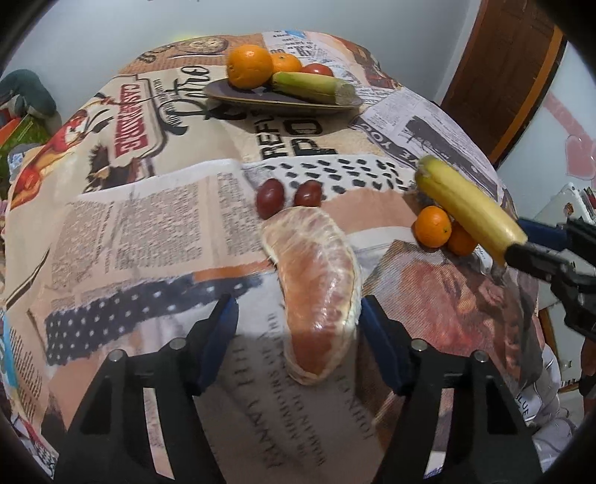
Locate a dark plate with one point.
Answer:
(238,98)

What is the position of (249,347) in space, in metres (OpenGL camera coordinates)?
(-0.026, -0.055, -0.107)

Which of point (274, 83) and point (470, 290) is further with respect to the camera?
point (274, 83)

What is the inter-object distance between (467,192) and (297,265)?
0.138 meters

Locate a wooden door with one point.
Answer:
(510,71)

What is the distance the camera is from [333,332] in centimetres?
10.2

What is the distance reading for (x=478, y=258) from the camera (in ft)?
0.579

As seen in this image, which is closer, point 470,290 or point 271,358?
point 271,358

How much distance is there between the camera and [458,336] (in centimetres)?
12.2

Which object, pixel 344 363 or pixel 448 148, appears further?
pixel 448 148

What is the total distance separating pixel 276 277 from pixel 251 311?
0.026 metres

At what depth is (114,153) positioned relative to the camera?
0.526 feet

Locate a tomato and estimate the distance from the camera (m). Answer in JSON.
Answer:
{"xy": [317, 69], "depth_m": 0.250}

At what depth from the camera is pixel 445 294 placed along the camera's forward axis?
14.4 cm

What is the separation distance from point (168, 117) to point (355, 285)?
0.246m

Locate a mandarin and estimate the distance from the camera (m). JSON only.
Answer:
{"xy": [286, 62], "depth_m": 0.250}

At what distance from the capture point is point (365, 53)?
46.1 cm

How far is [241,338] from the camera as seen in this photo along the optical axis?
0.109 metres

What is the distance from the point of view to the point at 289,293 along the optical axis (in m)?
0.120

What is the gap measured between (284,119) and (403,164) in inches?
5.28

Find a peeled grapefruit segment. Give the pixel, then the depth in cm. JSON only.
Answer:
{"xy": [320, 287], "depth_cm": 11.4}

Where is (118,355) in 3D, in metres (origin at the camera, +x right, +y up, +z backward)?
(-0.072, -0.046, -0.061)
